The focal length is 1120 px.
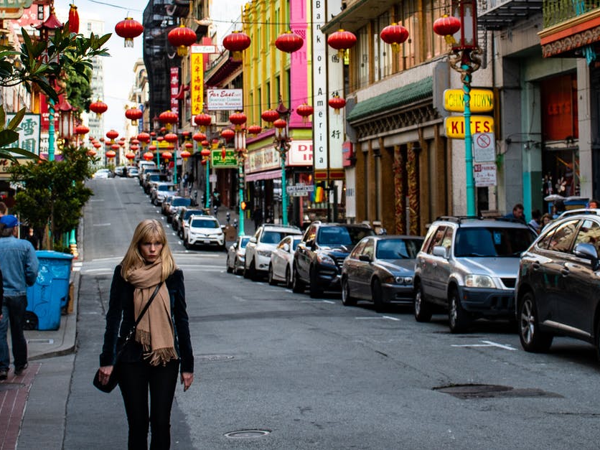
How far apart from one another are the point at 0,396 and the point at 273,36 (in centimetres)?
5474

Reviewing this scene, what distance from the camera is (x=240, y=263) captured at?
36829mm

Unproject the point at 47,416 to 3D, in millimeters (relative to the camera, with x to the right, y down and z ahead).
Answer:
(-2287, 1737, 10221)

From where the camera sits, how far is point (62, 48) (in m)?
6.85

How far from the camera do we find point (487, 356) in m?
13.9

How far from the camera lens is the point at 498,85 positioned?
1212 inches

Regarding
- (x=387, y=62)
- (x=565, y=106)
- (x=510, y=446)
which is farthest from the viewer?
(x=387, y=62)

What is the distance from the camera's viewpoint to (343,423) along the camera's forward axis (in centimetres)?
929

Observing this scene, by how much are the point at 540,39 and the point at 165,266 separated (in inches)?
763

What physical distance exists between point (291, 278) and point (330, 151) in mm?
19078

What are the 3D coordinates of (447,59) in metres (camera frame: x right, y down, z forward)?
(4.41, -4.96, 33.45)

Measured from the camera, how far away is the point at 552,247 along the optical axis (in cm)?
1413

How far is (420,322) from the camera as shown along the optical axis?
1932 centimetres

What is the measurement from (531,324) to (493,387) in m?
3.21

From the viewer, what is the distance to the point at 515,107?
101ft

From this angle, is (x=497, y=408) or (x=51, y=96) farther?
(x=497, y=408)

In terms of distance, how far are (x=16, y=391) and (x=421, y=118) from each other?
26.5 m

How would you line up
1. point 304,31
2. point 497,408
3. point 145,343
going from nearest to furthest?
point 145,343 < point 497,408 < point 304,31

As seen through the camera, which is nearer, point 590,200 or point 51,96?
point 51,96

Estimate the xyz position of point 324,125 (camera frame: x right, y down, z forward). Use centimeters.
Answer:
(104, -429, 4861)

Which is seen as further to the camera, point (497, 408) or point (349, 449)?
point (497, 408)

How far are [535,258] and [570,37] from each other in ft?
30.8

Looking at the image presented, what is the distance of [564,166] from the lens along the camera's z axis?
29.3 m
